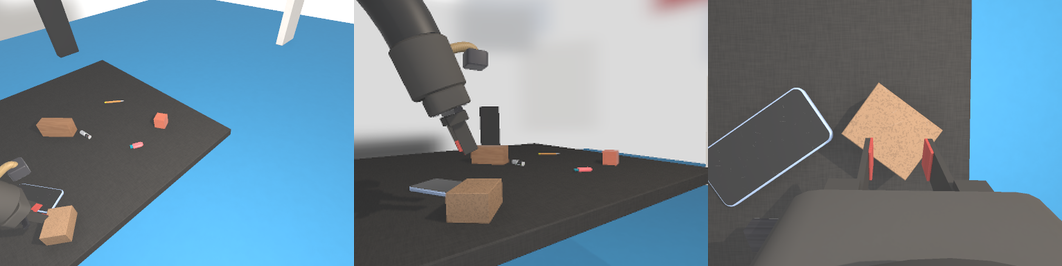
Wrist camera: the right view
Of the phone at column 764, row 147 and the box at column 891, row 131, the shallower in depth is the box.
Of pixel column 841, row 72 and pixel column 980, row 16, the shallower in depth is pixel column 841, row 72.
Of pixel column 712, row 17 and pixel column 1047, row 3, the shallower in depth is pixel column 712, row 17.
